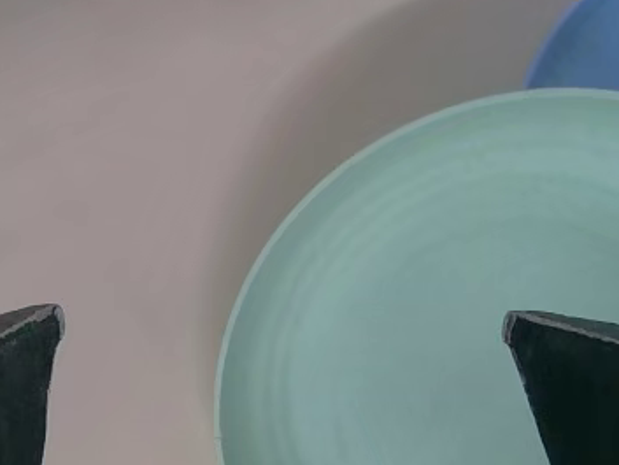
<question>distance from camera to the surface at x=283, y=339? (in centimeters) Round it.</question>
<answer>24 centimeters</answer>
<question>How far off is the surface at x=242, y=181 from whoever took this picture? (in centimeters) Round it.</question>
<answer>24 centimeters</answer>
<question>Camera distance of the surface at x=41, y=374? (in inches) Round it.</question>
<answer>3 inches</answer>
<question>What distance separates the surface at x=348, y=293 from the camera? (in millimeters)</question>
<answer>244 millimeters</answer>
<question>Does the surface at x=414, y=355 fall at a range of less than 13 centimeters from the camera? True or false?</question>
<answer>false</answer>
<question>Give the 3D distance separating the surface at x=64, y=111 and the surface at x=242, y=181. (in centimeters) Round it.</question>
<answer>7 centimeters</answer>
